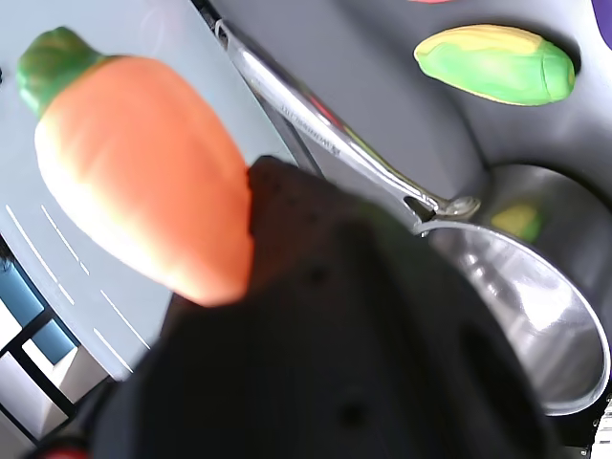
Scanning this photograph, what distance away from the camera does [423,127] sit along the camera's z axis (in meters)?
0.345

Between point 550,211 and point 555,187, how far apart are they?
2.8 cm

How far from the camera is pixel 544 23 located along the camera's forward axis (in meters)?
0.186

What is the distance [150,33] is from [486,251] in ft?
1.501

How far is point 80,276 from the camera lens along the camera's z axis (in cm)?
41.7

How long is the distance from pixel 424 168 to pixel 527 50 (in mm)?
199

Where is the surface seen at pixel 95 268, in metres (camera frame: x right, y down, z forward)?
(-0.230, 0.041, 0.427)

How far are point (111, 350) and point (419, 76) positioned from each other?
0.442 metres

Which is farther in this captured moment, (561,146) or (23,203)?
(23,203)

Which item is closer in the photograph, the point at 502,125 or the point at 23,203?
the point at 502,125

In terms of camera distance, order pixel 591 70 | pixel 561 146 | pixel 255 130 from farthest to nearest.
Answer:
1. pixel 255 130
2. pixel 561 146
3. pixel 591 70

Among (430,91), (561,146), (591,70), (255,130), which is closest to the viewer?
(591,70)

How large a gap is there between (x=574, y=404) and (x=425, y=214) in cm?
20.3

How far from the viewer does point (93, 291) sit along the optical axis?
0.426 m

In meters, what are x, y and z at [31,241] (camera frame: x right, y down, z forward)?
(-0.297, 0.010, 0.382)

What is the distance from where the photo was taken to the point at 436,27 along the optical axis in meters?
0.258

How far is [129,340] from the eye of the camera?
0.451 m

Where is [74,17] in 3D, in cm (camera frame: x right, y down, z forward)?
(-26.9, -26.0, 37.7)

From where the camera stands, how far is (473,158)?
12.51 inches

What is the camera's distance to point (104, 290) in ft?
1.423

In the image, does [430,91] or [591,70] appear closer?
[591,70]

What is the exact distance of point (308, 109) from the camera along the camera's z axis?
27.0 centimetres

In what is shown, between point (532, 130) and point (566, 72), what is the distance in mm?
85
